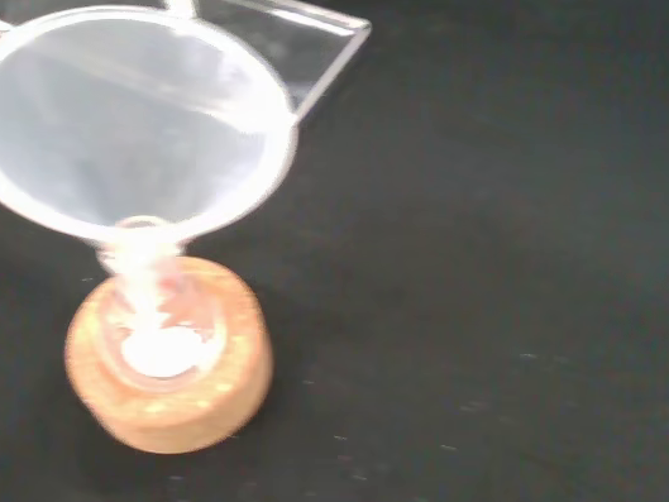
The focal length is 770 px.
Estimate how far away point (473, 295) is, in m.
0.337
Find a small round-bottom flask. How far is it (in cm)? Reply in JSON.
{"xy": [168, 353], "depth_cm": 29.4}
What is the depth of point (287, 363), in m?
0.327
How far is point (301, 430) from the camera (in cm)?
30.9
